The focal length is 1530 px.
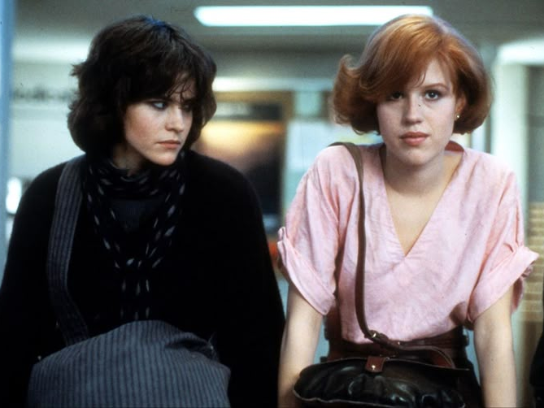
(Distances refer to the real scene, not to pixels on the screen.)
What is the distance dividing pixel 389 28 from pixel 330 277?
686 mm

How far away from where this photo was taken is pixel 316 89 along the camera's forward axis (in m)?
9.63

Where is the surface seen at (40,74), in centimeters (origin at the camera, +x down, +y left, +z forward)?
(-80, 143, 945)

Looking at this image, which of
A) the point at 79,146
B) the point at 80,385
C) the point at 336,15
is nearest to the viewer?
the point at 80,385

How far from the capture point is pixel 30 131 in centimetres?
1074

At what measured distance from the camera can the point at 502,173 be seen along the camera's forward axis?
13.5ft

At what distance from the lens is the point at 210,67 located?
13.7 feet

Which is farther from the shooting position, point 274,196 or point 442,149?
point 274,196

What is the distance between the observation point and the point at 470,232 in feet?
13.3

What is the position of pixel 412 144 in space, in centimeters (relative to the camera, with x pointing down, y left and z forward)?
(-15, -36, 390)

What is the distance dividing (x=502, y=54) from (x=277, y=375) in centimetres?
505

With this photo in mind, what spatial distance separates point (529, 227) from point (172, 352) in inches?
258

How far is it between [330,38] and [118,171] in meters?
3.40

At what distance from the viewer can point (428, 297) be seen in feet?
13.1

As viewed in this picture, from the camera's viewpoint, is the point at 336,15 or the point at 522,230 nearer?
the point at 522,230

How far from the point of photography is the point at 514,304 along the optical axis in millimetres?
4064

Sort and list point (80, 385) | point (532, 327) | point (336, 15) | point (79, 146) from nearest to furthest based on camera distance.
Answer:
point (80, 385) → point (79, 146) → point (336, 15) → point (532, 327)

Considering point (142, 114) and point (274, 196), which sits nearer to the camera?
point (142, 114)

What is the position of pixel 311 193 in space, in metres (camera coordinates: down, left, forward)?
(-0.03, -0.11, 4.18)

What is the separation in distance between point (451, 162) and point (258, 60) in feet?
13.5

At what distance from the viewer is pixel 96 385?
11.8 feet

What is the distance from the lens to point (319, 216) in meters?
4.12

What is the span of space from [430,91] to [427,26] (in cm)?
17
